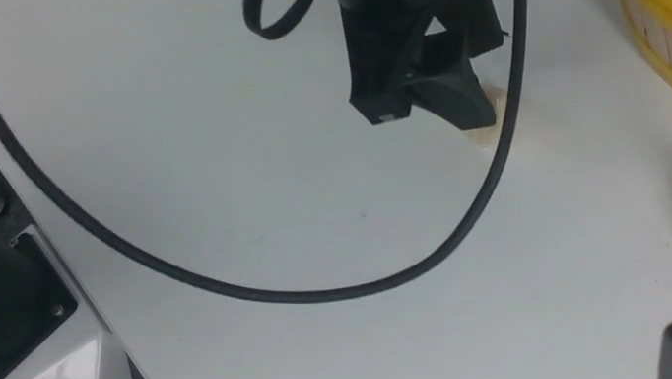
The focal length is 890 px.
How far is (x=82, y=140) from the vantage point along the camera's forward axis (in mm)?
633

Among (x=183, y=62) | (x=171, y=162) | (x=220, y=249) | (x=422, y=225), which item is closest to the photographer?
(x=422, y=225)

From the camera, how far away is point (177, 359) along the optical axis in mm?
504

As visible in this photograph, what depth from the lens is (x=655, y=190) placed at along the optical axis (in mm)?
427

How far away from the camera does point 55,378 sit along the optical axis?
1.821 ft

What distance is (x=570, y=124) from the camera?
1.532ft

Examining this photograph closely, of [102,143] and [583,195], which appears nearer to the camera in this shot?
[583,195]

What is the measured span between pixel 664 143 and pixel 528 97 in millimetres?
82

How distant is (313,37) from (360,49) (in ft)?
0.601

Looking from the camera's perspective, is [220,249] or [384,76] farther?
[220,249]

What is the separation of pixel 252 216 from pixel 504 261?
0.526 ft

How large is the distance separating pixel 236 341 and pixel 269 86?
0.173 metres

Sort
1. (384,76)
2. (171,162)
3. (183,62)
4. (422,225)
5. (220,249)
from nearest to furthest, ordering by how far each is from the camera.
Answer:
(384,76)
(422,225)
(220,249)
(171,162)
(183,62)

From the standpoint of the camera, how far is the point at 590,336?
406 millimetres

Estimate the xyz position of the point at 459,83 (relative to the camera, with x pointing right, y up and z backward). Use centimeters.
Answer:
(5.7, 4.9, -40.6)

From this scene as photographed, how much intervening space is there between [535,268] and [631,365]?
6.7 centimetres

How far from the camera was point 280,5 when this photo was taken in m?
0.616

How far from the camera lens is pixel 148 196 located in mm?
577

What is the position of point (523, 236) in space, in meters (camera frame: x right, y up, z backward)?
(0.095, -0.024, -0.447)

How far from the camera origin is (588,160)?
0.452 meters

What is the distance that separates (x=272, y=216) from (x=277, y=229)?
1.0cm

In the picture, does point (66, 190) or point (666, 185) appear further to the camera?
point (66, 190)

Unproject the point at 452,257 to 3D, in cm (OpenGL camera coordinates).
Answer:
(6.0, -3.5, -45.9)
